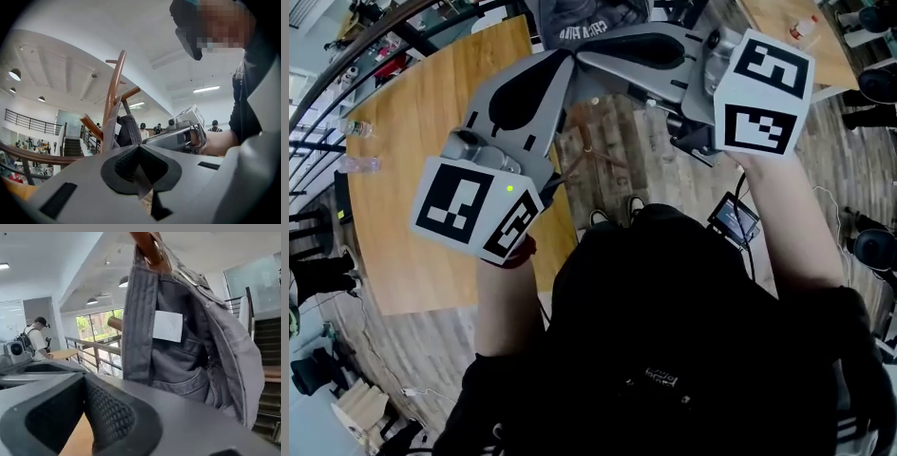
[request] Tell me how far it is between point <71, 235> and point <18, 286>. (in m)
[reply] 2.31 metres
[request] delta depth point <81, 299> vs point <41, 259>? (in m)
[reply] 2.03 metres
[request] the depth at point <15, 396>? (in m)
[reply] 0.05 metres
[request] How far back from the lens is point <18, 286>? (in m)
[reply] 2.31 metres
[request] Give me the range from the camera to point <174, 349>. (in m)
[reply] 0.16 metres
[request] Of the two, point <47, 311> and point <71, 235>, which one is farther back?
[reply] Point <47, 311>
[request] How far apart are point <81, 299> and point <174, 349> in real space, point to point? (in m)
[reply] 5.23 metres
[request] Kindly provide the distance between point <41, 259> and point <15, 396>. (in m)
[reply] 4.34 metres
